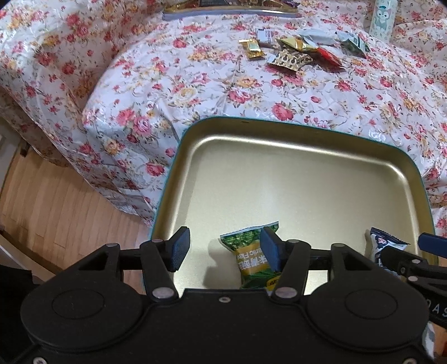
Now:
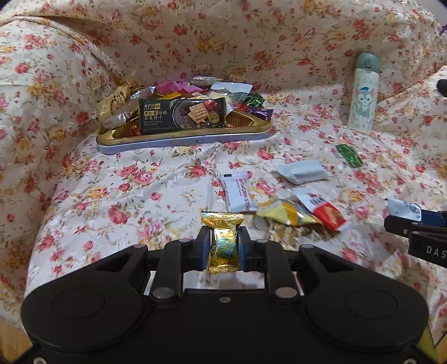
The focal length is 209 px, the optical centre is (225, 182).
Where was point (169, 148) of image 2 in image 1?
[220, 15]
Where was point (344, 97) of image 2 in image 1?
[368, 13]
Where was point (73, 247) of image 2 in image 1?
[142, 61]
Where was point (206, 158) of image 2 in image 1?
[246, 22]
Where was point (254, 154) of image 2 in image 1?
[282, 25]
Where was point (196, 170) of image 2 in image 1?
[238, 27]
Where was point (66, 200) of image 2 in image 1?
[137, 43]
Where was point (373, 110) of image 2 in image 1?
[390, 25]
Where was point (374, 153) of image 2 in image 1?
[384, 52]
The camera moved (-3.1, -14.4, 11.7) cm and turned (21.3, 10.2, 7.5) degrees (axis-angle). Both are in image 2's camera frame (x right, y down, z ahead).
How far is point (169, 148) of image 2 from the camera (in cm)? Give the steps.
Match in image 1: (220, 15)
Lens distortion: too large to triangulate
Depth by eye ≈ 30.2 cm
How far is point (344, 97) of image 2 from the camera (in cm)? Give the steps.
Match in image 1: (368, 13)
Lens distortion: too large to triangulate
Depth by eye ≈ 44.1 cm
